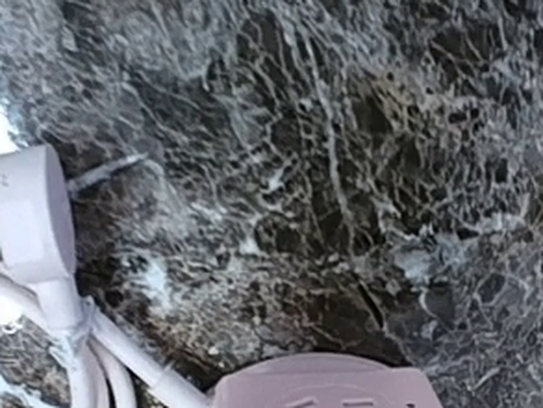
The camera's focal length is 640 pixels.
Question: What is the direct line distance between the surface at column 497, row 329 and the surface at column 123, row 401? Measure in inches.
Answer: Around 5.0 in

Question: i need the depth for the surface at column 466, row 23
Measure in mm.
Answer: Around 175 mm

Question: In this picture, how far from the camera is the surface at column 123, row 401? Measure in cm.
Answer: Around 19.5 cm

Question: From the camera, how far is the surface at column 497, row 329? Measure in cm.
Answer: Around 20.3 cm

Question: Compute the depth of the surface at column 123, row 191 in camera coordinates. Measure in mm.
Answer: Around 185 mm

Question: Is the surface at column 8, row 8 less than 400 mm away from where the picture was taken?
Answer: Yes

